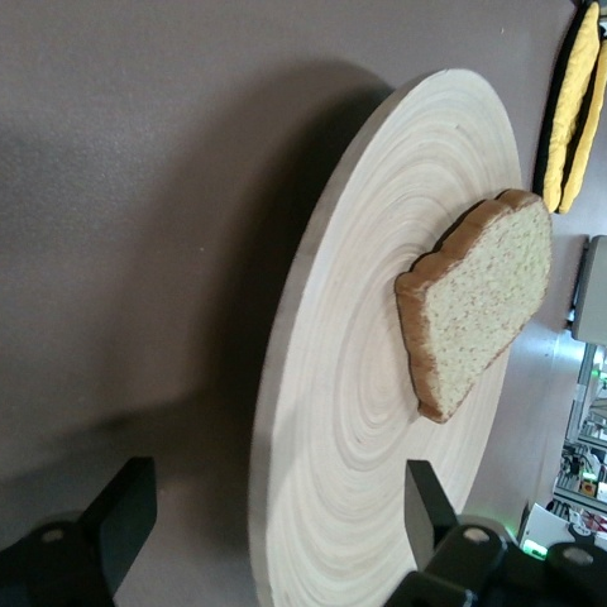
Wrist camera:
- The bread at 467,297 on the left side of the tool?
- No.
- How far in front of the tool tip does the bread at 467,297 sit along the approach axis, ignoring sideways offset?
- About 14.3 centimeters.
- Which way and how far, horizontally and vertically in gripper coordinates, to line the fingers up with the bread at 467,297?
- Right: 10.7 centimeters, then up: 5.7 centimeters.
